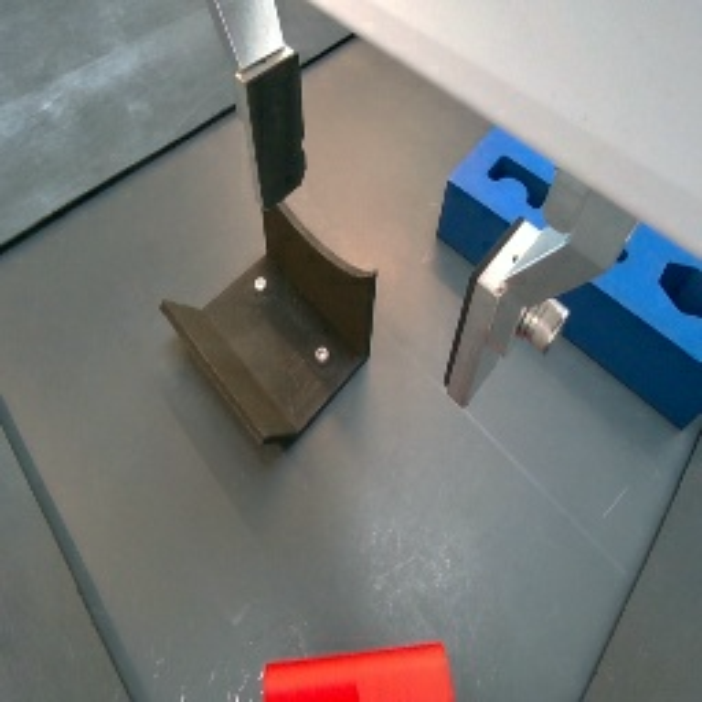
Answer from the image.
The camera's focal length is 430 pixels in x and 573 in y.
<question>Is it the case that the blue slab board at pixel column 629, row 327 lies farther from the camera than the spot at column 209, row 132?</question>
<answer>No</answer>
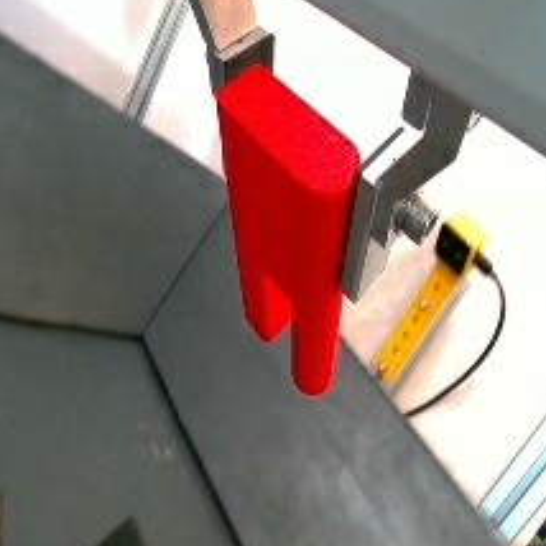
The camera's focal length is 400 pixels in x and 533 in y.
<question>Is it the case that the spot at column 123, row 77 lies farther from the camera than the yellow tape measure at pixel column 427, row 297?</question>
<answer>Yes</answer>
